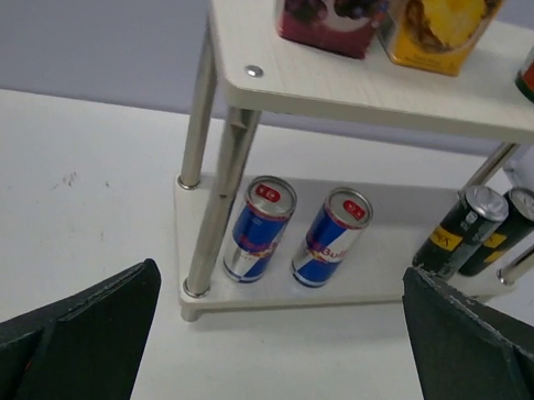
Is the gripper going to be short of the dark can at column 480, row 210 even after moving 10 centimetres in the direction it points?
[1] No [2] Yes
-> 2
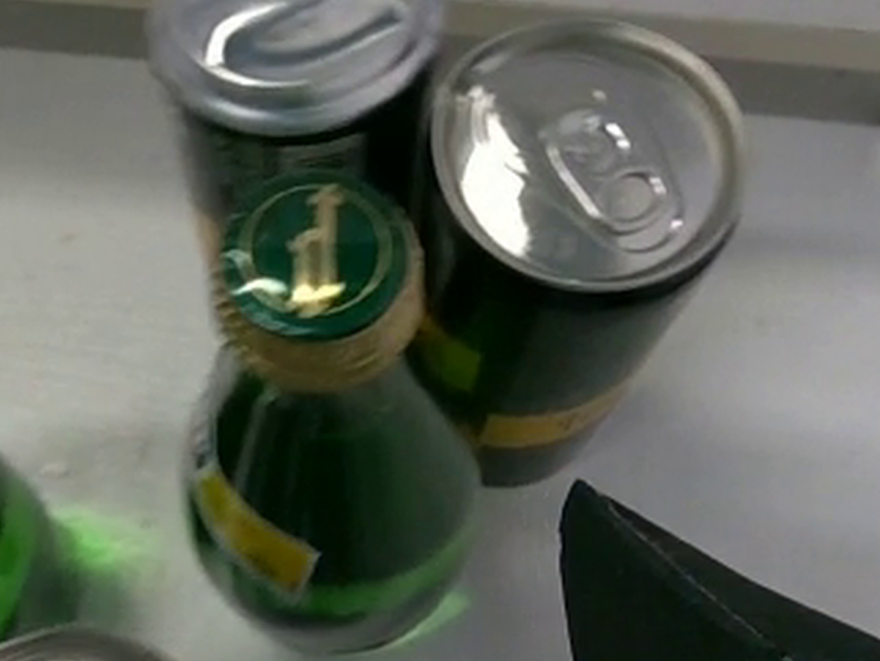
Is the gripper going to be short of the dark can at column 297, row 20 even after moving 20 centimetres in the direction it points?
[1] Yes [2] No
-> 2
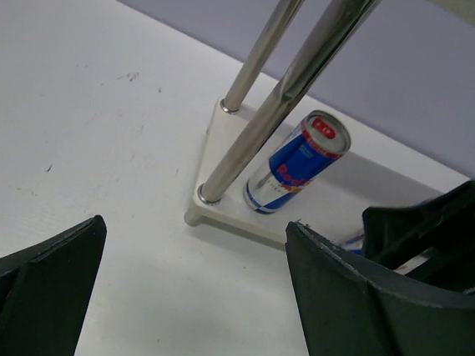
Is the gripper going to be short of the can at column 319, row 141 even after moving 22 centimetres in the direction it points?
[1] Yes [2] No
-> 2
